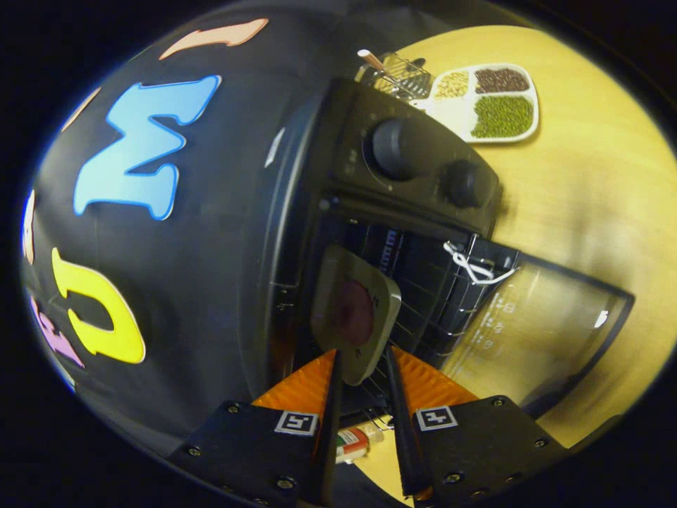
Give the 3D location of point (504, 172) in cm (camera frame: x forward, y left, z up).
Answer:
(16.1, -15.8, 9.2)

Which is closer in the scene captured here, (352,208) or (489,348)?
(352,208)

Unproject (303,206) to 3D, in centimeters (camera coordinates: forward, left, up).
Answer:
(8.8, 1.4, 2.1)

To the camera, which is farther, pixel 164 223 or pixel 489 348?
pixel 164 223

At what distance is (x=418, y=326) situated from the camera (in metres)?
0.168

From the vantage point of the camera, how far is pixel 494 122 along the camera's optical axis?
151mm

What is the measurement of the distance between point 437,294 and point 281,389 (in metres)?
0.131

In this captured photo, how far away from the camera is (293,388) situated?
97 mm

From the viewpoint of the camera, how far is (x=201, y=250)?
0.356 metres

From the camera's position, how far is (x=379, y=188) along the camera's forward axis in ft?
0.327

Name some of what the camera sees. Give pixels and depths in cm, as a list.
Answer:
- rack [429,296]: 16.6 cm

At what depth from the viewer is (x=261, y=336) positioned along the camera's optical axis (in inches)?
4.09

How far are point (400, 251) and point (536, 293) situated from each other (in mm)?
144

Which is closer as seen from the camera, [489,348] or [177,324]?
[489,348]

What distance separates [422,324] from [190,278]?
1.317 ft

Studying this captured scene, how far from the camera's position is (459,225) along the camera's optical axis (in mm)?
140

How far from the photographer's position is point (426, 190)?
114 mm

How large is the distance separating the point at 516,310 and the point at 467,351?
0.069 metres
